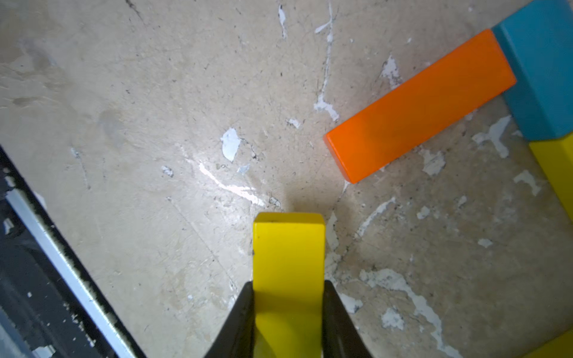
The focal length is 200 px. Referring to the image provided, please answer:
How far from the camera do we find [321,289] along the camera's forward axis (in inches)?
3.26

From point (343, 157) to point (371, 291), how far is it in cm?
8.1

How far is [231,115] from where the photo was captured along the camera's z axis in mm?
119

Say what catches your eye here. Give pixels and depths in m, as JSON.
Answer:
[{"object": "orange block", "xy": [419, 106], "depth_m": 0.099}]

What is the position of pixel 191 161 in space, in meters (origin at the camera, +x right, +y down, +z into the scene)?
(-0.057, -0.009, 0.123)

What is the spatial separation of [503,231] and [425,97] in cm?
9.0

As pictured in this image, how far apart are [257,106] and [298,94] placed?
25 millimetres

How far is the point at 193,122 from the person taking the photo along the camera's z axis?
0.398 feet

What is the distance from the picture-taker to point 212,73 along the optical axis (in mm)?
118

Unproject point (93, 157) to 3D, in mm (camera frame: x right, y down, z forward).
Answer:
(-120, -12, 127)

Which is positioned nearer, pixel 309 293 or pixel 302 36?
pixel 309 293

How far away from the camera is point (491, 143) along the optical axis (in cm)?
11.3

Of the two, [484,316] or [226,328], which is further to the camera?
[484,316]

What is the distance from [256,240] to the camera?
3.21 inches

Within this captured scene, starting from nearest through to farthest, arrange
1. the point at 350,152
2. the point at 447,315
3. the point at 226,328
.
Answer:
the point at 226,328, the point at 350,152, the point at 447,315

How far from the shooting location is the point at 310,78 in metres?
0.115

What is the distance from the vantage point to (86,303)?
136 mm

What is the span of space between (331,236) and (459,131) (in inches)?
3.58
